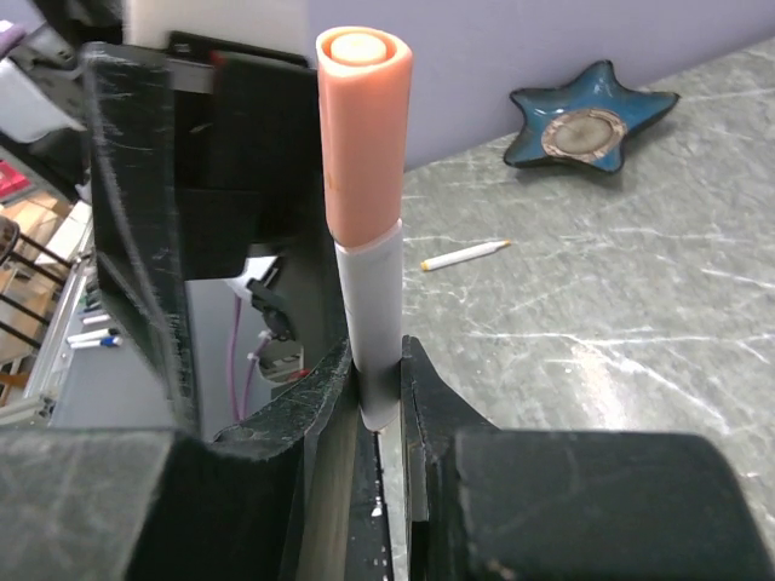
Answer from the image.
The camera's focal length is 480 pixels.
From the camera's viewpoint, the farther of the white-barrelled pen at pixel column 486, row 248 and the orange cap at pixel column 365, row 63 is the white-barrelled pen.
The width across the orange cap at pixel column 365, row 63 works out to 0.012 metres.
